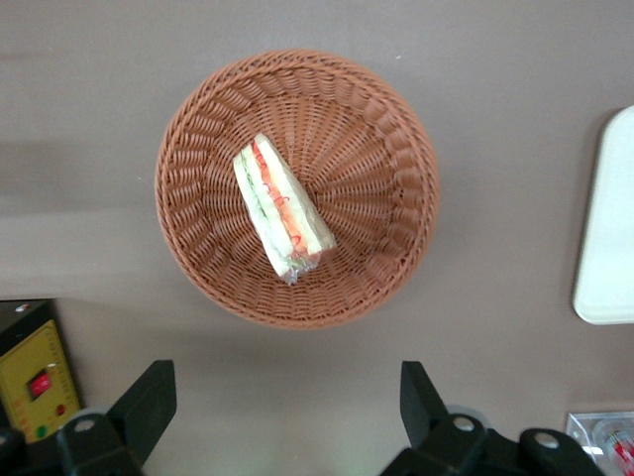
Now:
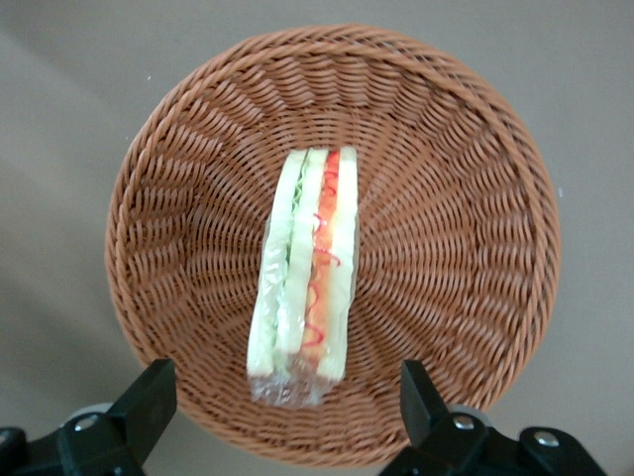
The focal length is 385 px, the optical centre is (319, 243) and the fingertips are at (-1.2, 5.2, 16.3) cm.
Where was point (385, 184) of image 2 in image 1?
[313, 136]
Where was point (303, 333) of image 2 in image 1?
[290, 242]
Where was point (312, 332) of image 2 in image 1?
[294, 238]
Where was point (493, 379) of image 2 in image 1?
[418, 237]
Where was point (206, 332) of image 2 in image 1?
[239, 268]
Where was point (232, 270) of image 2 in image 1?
[240, 227]
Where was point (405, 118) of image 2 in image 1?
[311, 93]
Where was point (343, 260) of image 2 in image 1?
[289, 195]
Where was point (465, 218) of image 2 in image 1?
[374, 139]
